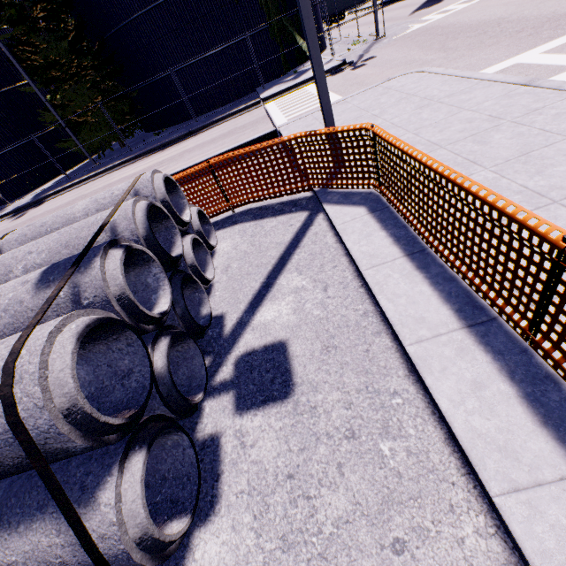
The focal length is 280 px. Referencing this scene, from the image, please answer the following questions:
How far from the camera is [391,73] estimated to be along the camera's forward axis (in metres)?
11.6

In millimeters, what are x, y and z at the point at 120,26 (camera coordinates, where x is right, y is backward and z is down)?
(-10367, -18078, -16412)

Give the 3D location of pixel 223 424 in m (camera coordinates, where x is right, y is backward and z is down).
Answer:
(-0.65, -3.07, 1.54)

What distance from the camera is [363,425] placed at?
102 inches

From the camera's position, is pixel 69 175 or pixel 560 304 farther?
pixel 69 175

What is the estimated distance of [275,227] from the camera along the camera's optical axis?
5684 mm

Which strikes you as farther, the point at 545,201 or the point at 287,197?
the point at 287,197

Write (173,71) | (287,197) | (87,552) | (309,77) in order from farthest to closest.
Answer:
(173,71) → (309,77) → (287,197) → (87,552)

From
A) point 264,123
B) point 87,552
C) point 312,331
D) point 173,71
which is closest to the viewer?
point 87,552

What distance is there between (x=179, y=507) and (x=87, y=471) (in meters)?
0.93

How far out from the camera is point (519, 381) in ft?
7.57

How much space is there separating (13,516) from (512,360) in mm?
4110

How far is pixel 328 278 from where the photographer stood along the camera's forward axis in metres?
4.14

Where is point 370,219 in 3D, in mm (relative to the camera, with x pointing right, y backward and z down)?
(1414, -4547, -1016)

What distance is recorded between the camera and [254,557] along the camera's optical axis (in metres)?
2.20

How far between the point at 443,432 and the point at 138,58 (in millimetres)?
26096

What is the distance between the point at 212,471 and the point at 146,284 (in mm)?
2198

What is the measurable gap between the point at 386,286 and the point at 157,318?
2.66 metres

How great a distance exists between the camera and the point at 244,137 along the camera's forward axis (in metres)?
12.3

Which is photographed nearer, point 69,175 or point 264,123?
point 264,123

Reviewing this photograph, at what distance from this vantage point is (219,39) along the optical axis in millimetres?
18203

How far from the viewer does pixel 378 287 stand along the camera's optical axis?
11.5ft

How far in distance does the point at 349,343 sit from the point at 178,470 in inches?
85.9
